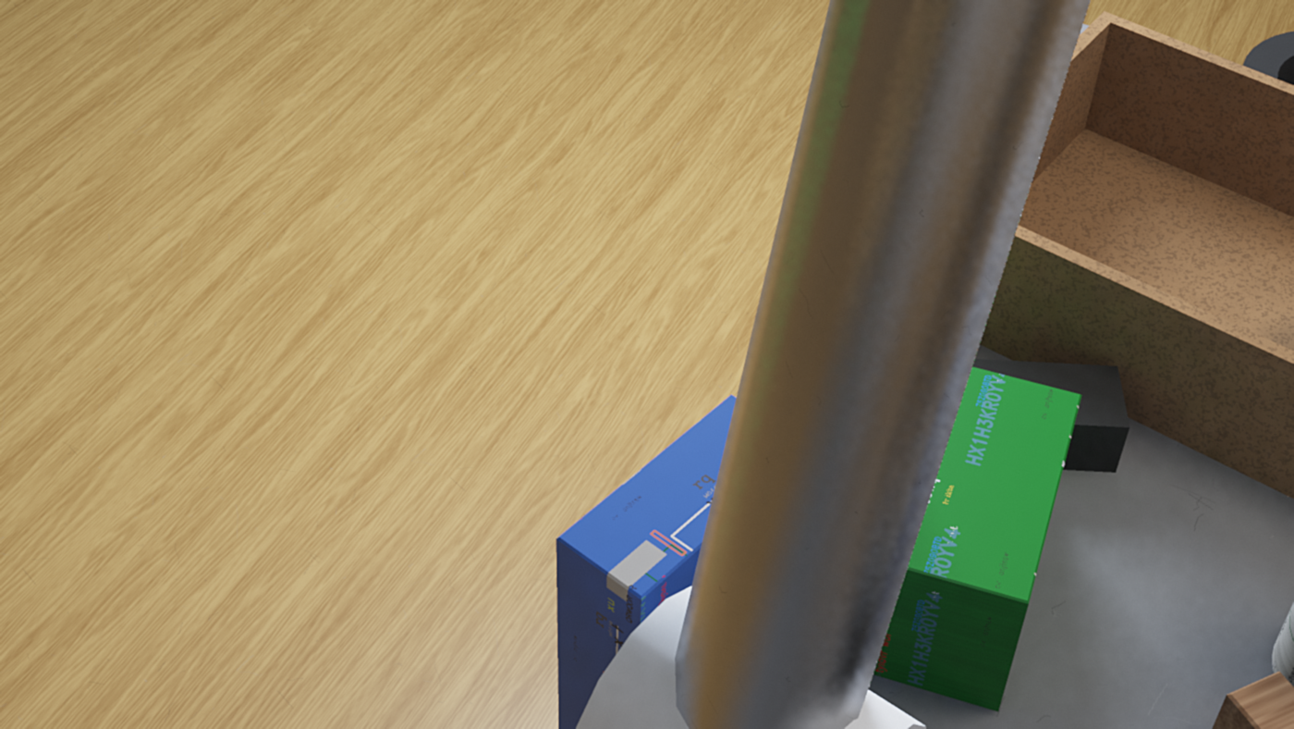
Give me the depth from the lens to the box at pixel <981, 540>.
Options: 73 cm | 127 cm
73 cm
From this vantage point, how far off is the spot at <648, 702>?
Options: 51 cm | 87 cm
51 cm
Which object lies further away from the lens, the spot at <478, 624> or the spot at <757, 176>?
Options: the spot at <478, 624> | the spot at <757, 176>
the spot at <757, 176>
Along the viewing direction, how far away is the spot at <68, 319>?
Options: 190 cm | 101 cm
190 cm
